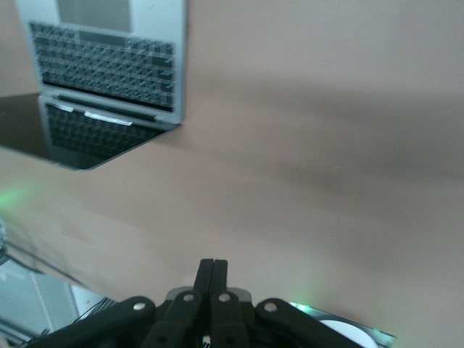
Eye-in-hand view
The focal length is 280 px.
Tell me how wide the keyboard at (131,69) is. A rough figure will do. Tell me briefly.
Roughly 10 centimetres.
